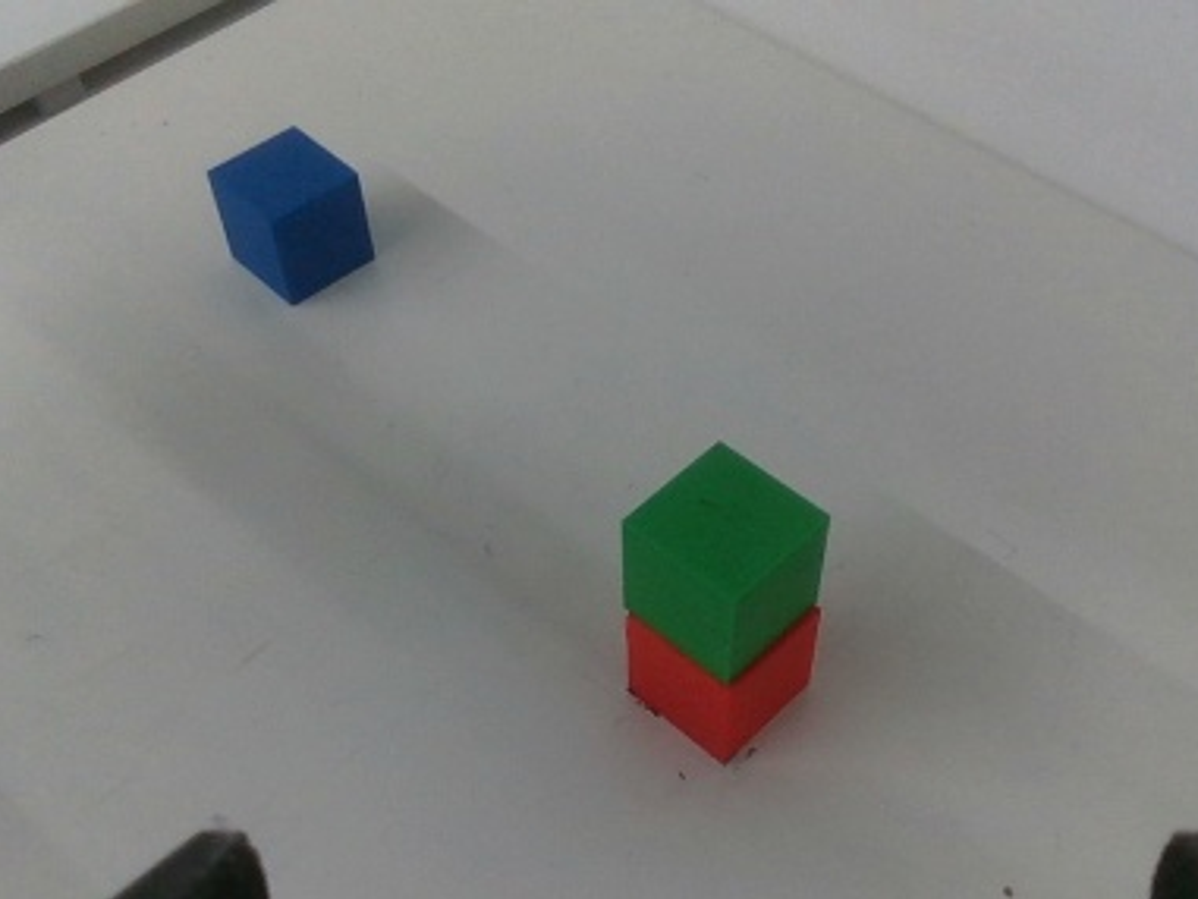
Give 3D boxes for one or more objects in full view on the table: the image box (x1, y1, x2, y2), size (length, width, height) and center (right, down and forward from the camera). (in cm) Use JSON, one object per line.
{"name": "red cube", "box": [626, 607, 821, 764], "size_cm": [6.7, 3.8, 4.7], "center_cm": [4.6, 8.9, 51.3]}

